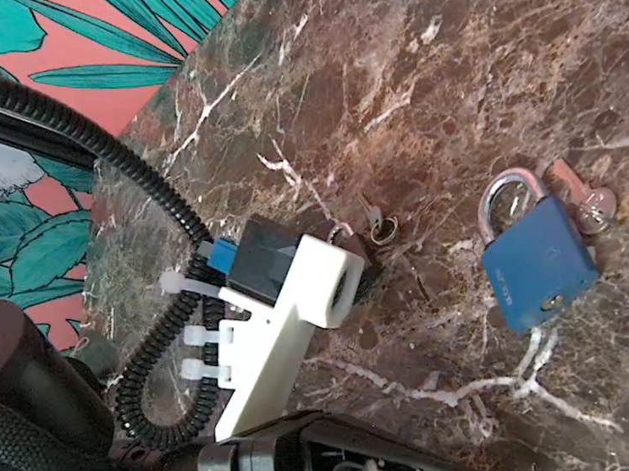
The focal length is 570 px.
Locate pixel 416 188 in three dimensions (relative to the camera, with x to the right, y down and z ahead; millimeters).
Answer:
(61, -24, 333)

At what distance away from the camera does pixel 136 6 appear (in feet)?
2.26

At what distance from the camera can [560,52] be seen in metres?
0.27

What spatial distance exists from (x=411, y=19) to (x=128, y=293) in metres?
0.46

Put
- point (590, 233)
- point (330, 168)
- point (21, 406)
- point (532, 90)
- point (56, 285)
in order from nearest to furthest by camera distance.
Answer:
point (21, 406) < point (590, 233) < point (532, 90) < point (330, 168) < point (56, 285)

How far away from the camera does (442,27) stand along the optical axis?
34.8 centimetres

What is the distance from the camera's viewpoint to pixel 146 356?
0.802ft

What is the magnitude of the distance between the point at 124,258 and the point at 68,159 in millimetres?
274

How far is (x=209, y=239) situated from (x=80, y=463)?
98 mm

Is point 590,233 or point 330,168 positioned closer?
point 590,233

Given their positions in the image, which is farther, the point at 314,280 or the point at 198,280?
the point at 198,280

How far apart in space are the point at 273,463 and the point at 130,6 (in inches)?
23.67

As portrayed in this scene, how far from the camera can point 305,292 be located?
22.9 centimetres

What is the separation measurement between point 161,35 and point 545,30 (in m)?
0.53

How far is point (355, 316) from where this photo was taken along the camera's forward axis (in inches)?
13.81

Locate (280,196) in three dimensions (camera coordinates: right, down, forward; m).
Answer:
(-0.022, -0.024, 0.458)

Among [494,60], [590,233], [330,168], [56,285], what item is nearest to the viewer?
[590,233]

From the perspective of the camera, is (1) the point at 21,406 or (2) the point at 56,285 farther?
(2) the point at 56,285

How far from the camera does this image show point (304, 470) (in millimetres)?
211

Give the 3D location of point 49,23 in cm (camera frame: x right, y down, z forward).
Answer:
(-27.9, -20.7, 72.6)

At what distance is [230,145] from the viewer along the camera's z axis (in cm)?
55.2

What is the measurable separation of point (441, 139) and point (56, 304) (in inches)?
28.20

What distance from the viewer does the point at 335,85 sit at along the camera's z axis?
430 mm
